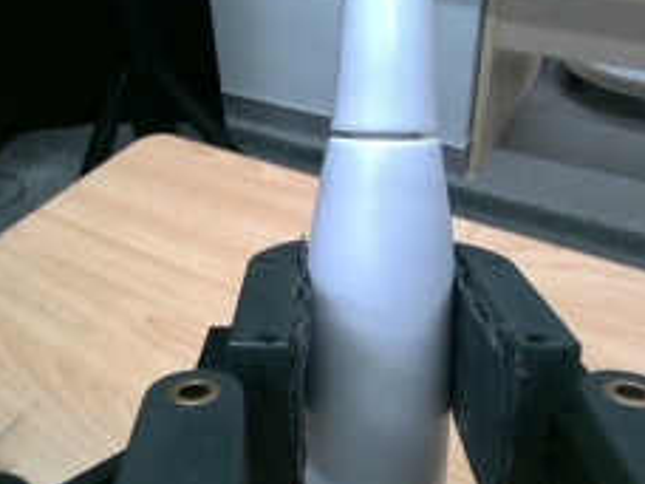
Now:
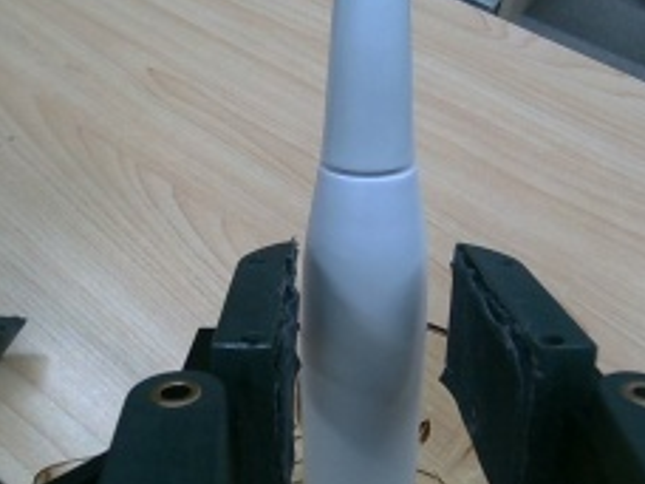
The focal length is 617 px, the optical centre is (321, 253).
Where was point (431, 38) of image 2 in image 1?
hidden
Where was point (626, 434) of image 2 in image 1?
on the gripper
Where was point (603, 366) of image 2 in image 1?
out of view
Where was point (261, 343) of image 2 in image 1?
on the gripper
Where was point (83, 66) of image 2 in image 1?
[93, 324]
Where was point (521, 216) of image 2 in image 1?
hidden
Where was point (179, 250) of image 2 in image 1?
out of view
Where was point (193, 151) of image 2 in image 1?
hidden
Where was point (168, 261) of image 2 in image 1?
out of view
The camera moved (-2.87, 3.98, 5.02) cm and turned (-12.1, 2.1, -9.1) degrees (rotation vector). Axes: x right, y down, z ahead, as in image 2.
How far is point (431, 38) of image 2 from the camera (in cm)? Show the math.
Match in image 1: hidden, so can't triangulate
Depth by eye ≈ 36.9 cm
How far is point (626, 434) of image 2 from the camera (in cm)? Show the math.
Match in image 1: it moves with the camera, so can't triangulate
Depth by eye ≈ 6.2 cm
